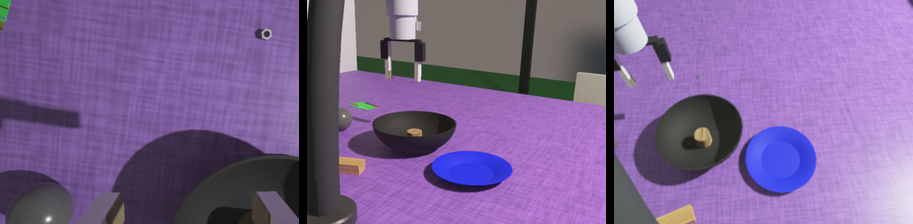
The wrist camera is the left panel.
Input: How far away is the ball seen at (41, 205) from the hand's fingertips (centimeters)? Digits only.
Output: 15.9
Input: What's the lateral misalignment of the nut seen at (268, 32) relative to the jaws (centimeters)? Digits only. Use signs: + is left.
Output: -8.0
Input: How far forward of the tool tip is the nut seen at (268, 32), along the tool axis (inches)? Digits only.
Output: 5.0
